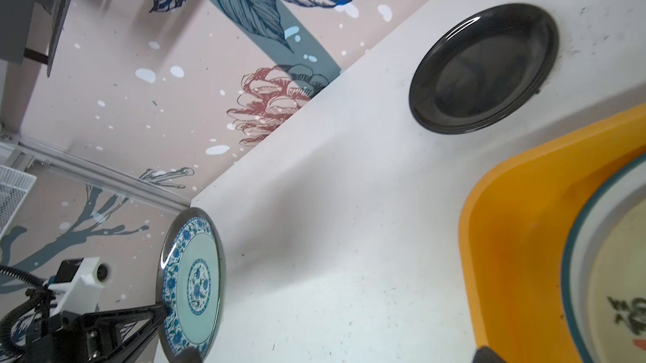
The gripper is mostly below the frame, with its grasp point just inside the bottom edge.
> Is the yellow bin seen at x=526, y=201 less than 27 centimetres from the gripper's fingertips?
yes
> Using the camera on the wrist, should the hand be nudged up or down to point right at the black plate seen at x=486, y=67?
up
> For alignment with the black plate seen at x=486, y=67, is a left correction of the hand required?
no
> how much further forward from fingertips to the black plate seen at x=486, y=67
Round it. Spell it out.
twenty-seven centimetres
